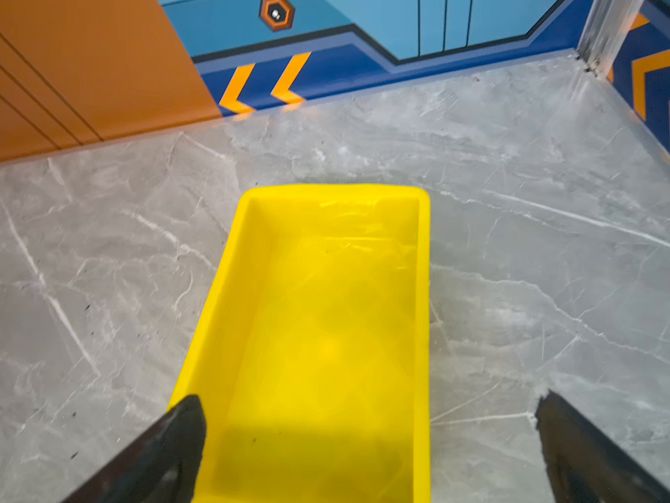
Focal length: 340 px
- How far would my fingertips travel in a straight line to get to the yellow bin @ (327,318)?
- around 23.1 centimeters
